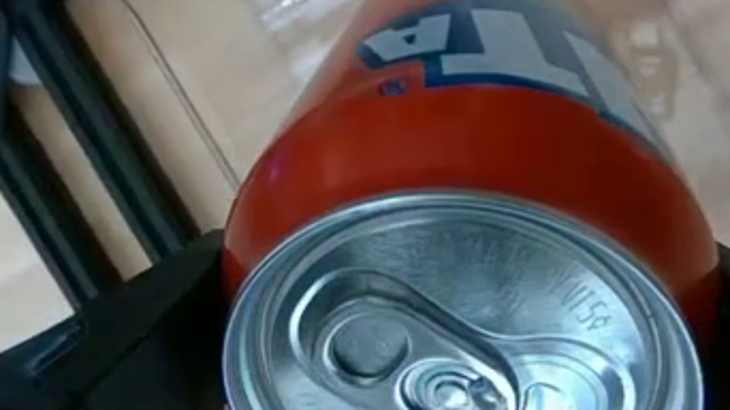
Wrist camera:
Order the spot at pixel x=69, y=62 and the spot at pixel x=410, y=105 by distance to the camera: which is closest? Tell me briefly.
Closer: the spot at pixel x=410, y=105

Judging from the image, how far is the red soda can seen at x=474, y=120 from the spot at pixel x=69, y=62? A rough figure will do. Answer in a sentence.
I'd say 291mm.

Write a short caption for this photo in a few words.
Close-up of an orange-red drink can

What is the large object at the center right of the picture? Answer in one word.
Can

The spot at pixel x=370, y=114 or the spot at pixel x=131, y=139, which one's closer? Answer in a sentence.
The spot at pixel x=370, y=114 is closer to the camera.

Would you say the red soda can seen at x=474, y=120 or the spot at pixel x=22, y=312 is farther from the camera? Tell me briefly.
The spot at pixel x=22, y=312.

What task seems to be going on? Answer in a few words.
Gripping a drink can

